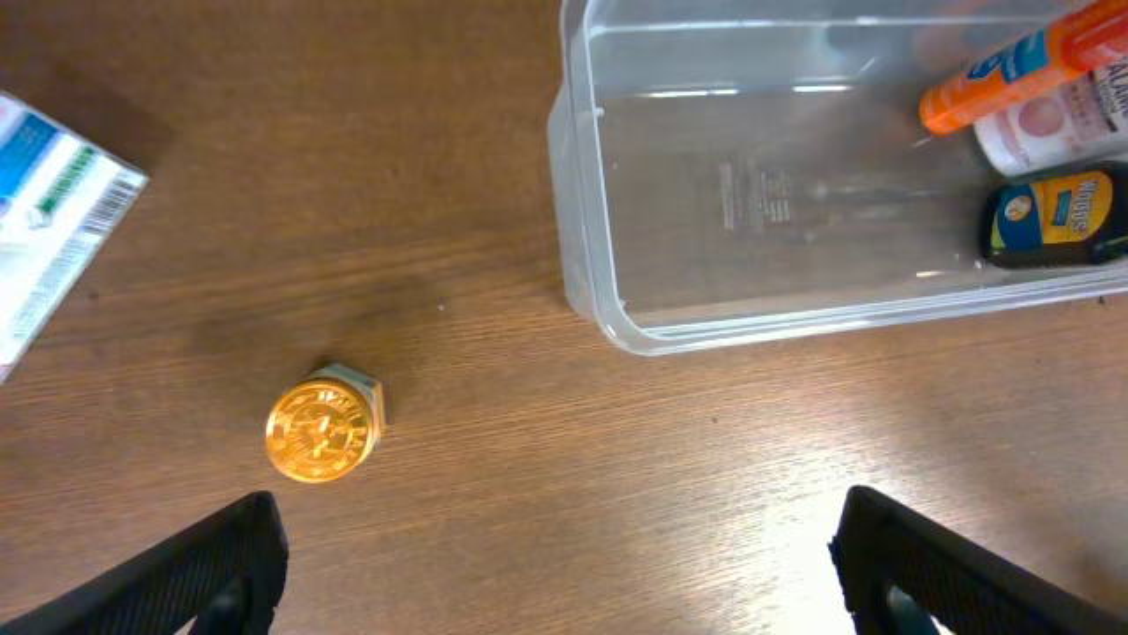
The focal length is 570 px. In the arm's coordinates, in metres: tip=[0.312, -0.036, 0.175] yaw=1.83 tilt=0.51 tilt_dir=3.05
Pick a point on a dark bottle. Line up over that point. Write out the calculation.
Dark bottle: at (1054, 219)
Spot straight below the gripper: (491, 394)
Offset right in the image ≈ 0.287 m
Offset up in the image ≈ 0.091 m
Image right, in the arm's axes = (cos(yaw), sin(yaw)) = (cos(1.83), sin(1.83)) = (-0.256, 0.967)
Image up, in the arm's axes = (-sin(yaw), cos(yaw)) = (-0.967, -0.256)
Move = offset right × image right + offset up × image up = 0.287 × (-0.256, 0.967) + 0.091 × (-0.967, -0.256) = (-0.161, 0.254) m
Target = tip + move = (0.312, -0.036) + (-0.161, 0.254) = (0.151, 0.218) m
Distance to move = √((-0.161)² + 0.254²) = 0.301 m
Already lined up (within 0.02 m)? 0.301 ≥ 0.02, so no
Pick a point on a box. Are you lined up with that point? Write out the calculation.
Box: at (67, 186)
Spot straight below the gripper: (491, 394)
Offset right in the image ≈ -0.169 m
Offset up in the image ≈ 0.087 m
Image right, in the arm's axes = (cos(yaw), sin(yaw)) = (cos(1.83), sin(1.83)) = (-0.256, 0.967)
Image up, in the arm's axes = (-sin(yaw), cos(yaw)) = (-0.967, -0.256)
Move = offset right × image right + offset up × image up = -0.169 × (-0.256, 0.967) + 0.087 × (-0.967, -0.256) = (-0.041, -0.186) m
Target = tip + move = (0.312, -0.036) + (-0.041, -0.186) = (0.271, -0.222) m
Distance to move = √((-0.041)² + (-0.186)²) = 0.190 m
Lined up (within 0.02 m)? 0.190 ≥ 0.02, so no
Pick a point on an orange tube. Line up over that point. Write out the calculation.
Orange tube: at (1079, 44)
Spot straight below the gripper: (491, 394)
Offset right in the image ≈ 0.247 m
Offset up in the image ≈ 0.158 m
Image right, in the arm's axes = (cos(yaw), sin(yaw)) = (cos(1.83), sin(1.83)) = (-0.256, 0.967)
Image up, in the arm's axes = (-sin(yaw), cos(yaw)) = (-0.967, -0.256)
Move = offset right × image right + offset up × image up = 0.247 × (-0.256, 0.967) + 0.158 × (-0.967, -0.256) = (-0.216, 0.198) m
Target = tip + move = (0.312, -0.036) + (-0.216, 0.198) = (0.096, 0.162) m
Distance to move = √((-0.216)² + 0.198²) = 0.293 m
Already lined up (within 0.02 m)? 0.293 ≥ 0.02, so no
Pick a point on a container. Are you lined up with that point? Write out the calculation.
Container: at (769, 209)
Spot straight below the gripper: (491, 394)
Offset right in the image ≈ 0.148 m
Offset up in the image ≈ 0.098 m
Image right, in the arm's axes = (cos(yaw), sin(yaw)) = (cos(1.83), sin(1.83)) = (-0.256, 0.967)
Image up, in the arm's axes = (-sin(yaw), cos(yaw)) = (-0.967, -0.256)
Move = offset right × image right + offset up × image up = 0.148 × (-0.256, 0.967) + 0.098 × (-0.967, -0.256) = (-0.133, 0.118) m
Target = tip + move = (0.312, -0.036) + (-0.133, 0.118) = (0.179, 0.082) m
Distance to move = √((-0.133)² + 0.118²) = 0.178 m
Lined up (within 0.02 m)? 0.178 ≥ 0.02, so no
